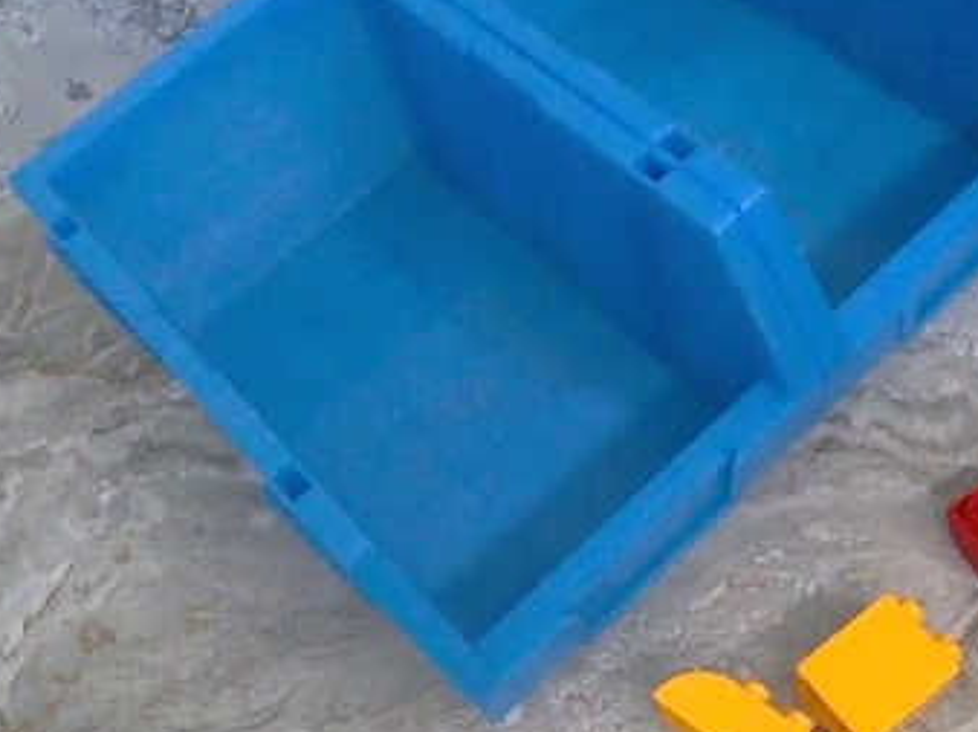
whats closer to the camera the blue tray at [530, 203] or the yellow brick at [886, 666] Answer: The yellow brick
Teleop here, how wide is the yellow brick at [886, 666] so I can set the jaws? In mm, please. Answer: 43 mm
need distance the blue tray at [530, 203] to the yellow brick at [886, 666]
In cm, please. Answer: 21.0 cm
